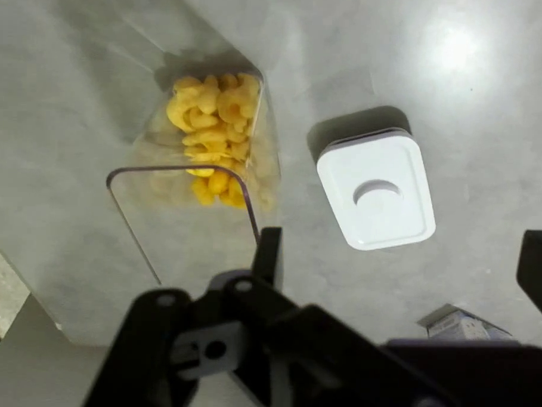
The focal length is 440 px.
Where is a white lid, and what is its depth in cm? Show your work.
Position in the image: (371, 172)
Endpoints: (330, 203), (426, 179)
Span in pixels = √((426 - 330)² + (203 - 179)²) = 99 px
Real span ≈ 10.5 cm
Depth = focal length · real span / span in pixels = 440 · 10.5 / 99 = 46.7 cm
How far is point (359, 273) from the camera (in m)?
0.623
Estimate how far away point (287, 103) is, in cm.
43.4
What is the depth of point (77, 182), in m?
0.525
